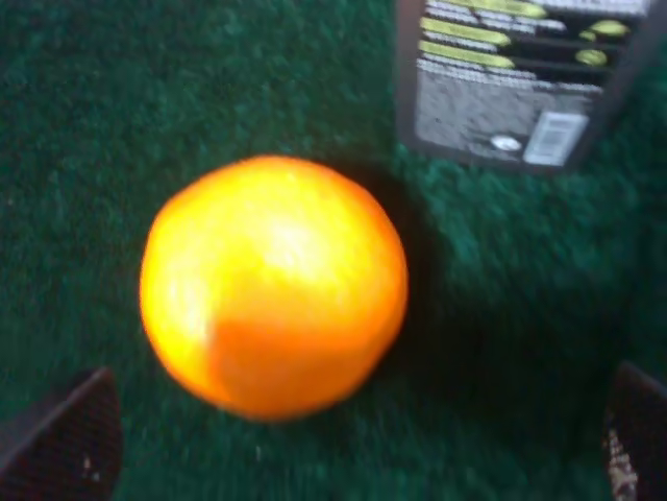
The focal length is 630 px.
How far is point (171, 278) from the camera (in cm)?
16.6
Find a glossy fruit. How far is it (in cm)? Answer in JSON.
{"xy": [274, 284], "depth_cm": 15.9}
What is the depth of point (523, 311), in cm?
20.8
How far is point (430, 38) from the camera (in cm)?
16.4
